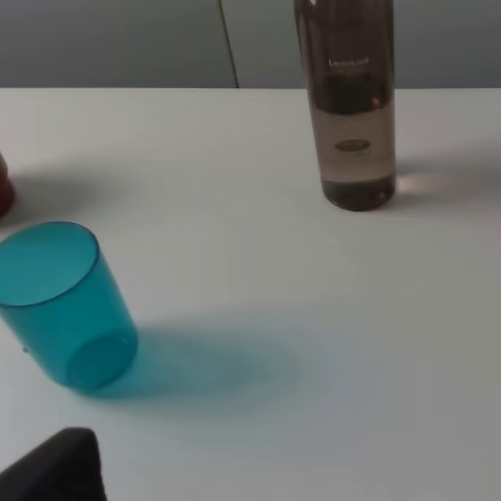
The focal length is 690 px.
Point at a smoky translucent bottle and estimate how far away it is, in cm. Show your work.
Location: (345, 108)
Edges: (310, 106), (393, 104)
Apparent span = sqrt((393 - 310)^2 + (106 - 104)^2) = 83 px
Actual span: about 6.2 cm
Depth = focal length * actual span / apparent span = 690 * 6.2 / 83 = 51.5 cm
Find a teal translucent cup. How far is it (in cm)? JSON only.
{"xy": [59, 303], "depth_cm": 38.2}
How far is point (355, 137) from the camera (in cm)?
51.2
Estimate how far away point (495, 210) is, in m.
0.548
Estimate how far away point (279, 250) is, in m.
0.527
